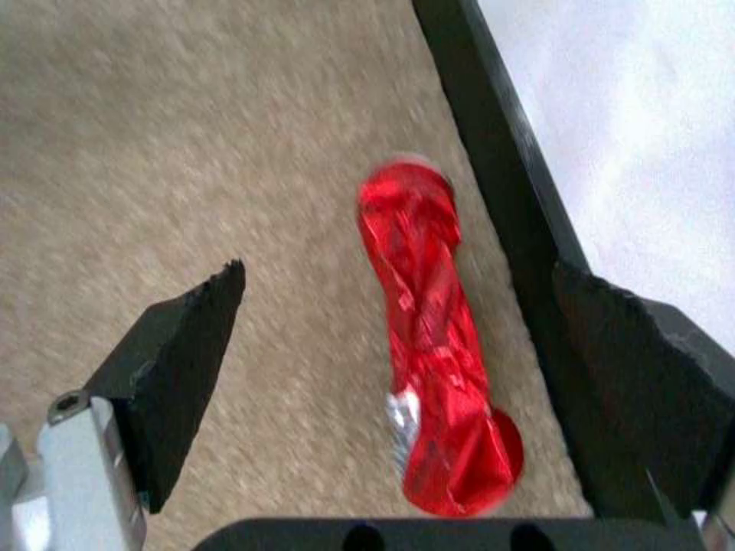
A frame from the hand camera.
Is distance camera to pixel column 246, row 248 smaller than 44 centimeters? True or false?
True.
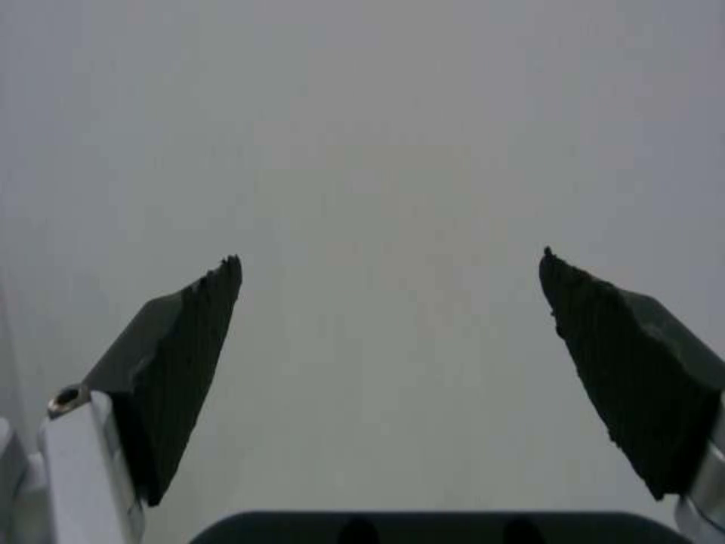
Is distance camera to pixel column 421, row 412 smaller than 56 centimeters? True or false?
True.
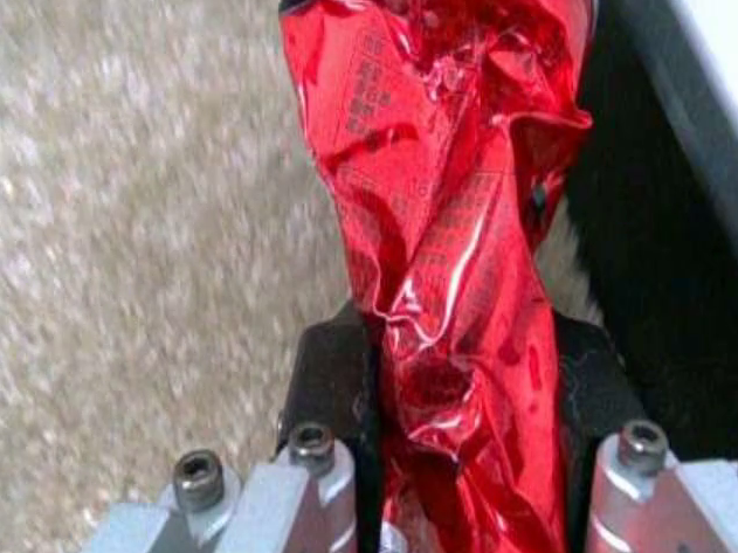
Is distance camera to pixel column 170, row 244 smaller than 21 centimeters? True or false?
True.
